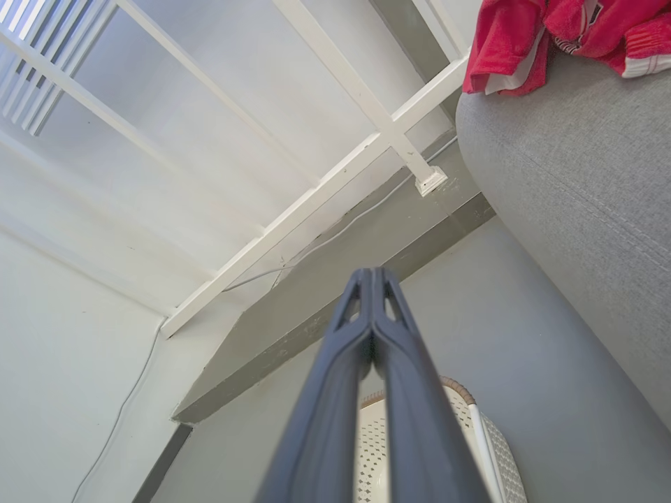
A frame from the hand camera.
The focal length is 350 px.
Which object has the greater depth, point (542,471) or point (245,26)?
Point (245,26).
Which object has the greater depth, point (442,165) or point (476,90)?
Point (442,165).
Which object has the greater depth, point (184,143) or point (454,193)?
Point (184,143).
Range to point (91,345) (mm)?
934 millimeters.
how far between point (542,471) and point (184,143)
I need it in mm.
1059 millimeters.
